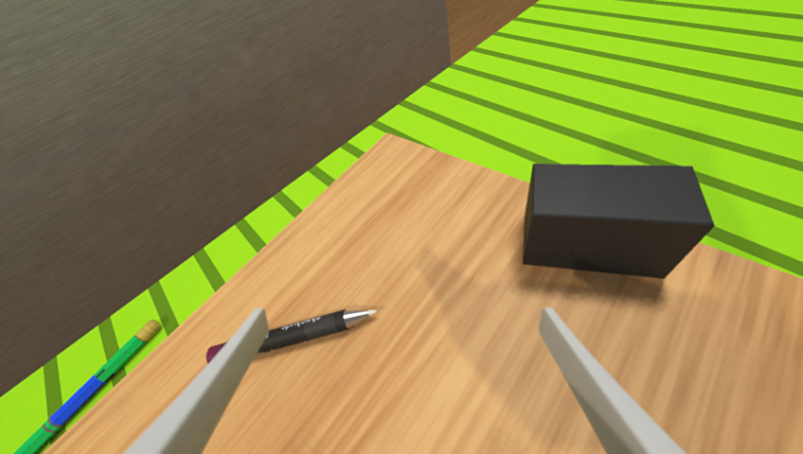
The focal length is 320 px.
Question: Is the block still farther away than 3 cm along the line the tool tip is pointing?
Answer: Yes

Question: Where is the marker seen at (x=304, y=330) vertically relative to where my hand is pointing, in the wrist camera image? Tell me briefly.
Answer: About 5.8 cm down.

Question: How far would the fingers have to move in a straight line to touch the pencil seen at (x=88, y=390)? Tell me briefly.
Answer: 22.4 cm, roughly.

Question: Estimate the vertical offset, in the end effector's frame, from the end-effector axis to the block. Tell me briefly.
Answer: 1.6 cm up relative to the gripper axis.

